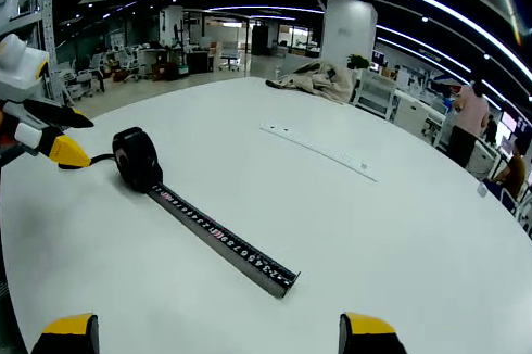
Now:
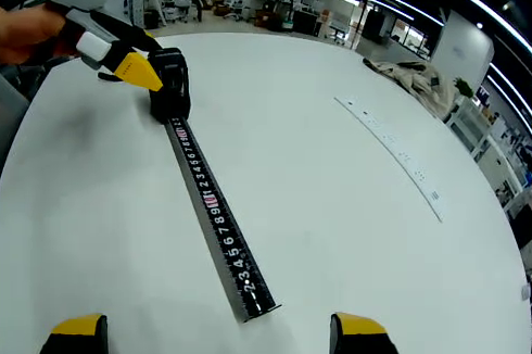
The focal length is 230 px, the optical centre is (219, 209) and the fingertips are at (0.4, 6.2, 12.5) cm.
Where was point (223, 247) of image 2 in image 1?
[243, 257]
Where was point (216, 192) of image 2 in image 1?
[217, 227]
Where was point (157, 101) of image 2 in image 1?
[136, 175]
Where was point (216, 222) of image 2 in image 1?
[229, 245]
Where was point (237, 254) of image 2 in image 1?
[254, 258]
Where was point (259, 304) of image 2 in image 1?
[286, 280]
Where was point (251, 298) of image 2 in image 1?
[278, 279]
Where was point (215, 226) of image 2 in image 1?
[231, 247]
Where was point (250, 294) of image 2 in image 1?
[277, 278]
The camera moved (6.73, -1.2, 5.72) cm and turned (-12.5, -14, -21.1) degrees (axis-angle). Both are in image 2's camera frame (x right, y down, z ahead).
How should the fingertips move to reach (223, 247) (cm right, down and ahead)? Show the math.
In image 1: (243, 257)
Lens distortion: small
With the camera's turn undone = (243, 257) rotated by (12.5, 14, 21.1) degrees = (289, 224)
Shift in x = 289 - 223 = 66 px
Pixels from centre = 289 - 219 = 70 px
Depth = (focal length × move right - pixels from centre × move ahead) / shift = (230 × 6.73 - 70 × 5.72) / 66 = (1547.9 - 400.4) / 66 = 1147.5 / 66 = 17.4 cm
Right of the camera = (x - centre x) × depth / focal length = (223 - 219) × 17.4 / 230 = 0.3 cm
Down from the camera = (y - centre y) × depth / focal length = (247 - 209) × 17.4 / 230 = 2.9 cm
Offset = (right, down, depth) - fingertips = (0.3, 2.9, 17.4) - (0.4, 6.2, 12.5) = (-0.1, -3.3, 4.9) cm
Between the fingers? no
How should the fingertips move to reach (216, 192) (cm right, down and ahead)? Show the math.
In image 1: (217, 227)
Lens distortion: small
With the camera's turn undone = (217, 227) rotated by (12.5, 14, 21.1) degrees = (276, 186)
Shift in x = 276 - 216 = 60 px
Pixels from centre = 276 - 219 = 57 px
Depth = (focal length × move right - pixels from centre × move ahead) / shift = (230 × 6.73 - 57 × 5.72) / 60 = (1547.9 - 326.04) / 60 = 1221.86 / 60 = 20.4 cm
Right of the camera = (x - centre x) × depth / focal length = (216 - 219) × 20.4 / 230 = -0.3 cm
Down from the camera = (y - centre y) × depth / focal length = (192 - 209) × 20.4 / 230 = -1.5 cm
Offset = (right, down, depth) - fingertips = (-0.3, -1.5, 20.4) - (0.4, 6.2, 12.5) = (-0.7, -7.7, 7.9) cm
Between the fingers? no
